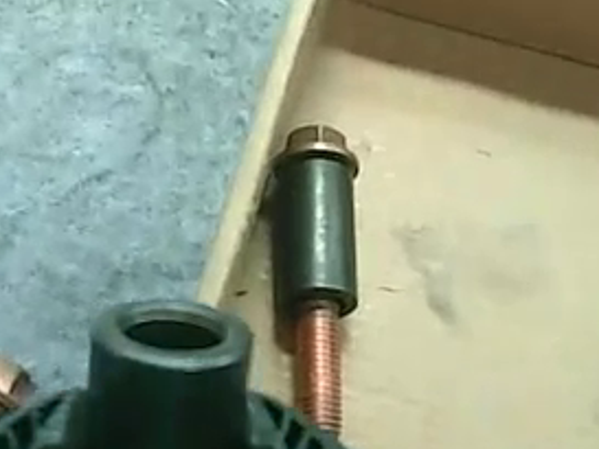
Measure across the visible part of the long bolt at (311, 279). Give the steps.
True size: about 1.8 cm
Edge pixels: (275, 279), (356, 279)
Size in pixels = 356 - 275 = 81 px
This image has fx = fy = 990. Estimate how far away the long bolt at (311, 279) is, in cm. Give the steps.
Distance from the camera = focal length * true size / size in pixels = 990 * 1.8 / 81 = 22.0 cm
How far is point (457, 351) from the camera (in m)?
0.229
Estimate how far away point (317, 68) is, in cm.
26.7
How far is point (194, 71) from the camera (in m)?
0.265
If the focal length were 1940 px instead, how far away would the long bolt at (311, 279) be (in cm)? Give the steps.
Distance from the camera = focal length * true size / size in pixels = 1940 * 1.8 / 81 = 43.1 cm
